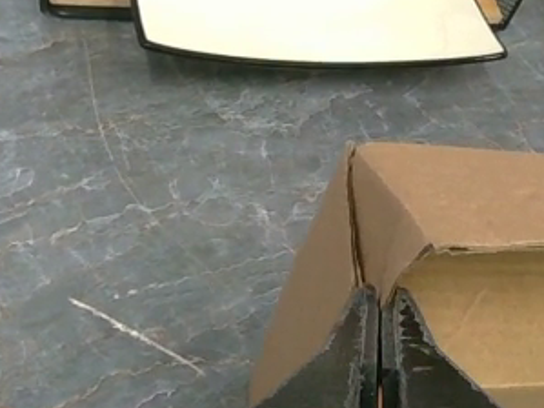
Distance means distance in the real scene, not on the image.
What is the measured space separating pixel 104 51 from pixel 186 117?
2.38 inches

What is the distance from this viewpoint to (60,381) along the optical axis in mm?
314

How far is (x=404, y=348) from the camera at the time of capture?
105mm

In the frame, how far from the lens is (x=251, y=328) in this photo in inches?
13.37

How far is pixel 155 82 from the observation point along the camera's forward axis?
0.408 meters

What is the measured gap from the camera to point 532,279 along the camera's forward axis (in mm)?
183

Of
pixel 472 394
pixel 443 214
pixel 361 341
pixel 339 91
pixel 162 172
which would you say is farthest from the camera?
pixel 339 91

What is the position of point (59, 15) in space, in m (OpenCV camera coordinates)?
(-0.116, -0.104, 0.420)

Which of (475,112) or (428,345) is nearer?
(428,345)

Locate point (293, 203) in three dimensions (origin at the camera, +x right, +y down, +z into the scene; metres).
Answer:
(0.012, 0.000, 0.381)

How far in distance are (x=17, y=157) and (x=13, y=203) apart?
2.6 cm

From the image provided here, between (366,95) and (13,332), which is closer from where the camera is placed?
(13,332)

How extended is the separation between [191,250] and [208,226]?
16 mm

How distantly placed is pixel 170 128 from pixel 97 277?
9.4cm

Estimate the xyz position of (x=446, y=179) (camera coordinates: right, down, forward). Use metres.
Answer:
(0.039, -0.006, 0.157)

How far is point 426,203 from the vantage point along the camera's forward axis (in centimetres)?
14.4

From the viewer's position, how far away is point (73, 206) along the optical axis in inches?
14.15

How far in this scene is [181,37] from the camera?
38.0 cm

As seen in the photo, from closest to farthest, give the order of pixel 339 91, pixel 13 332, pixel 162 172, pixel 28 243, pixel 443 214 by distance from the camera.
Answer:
pixel 443 214 < pixel 13 332 < pixel 28 243 < pixel 162 172 < pixel 339 91

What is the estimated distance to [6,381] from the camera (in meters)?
0.311

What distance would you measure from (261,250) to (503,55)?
0.189 metres

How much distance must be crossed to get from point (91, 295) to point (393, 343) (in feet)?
0.814
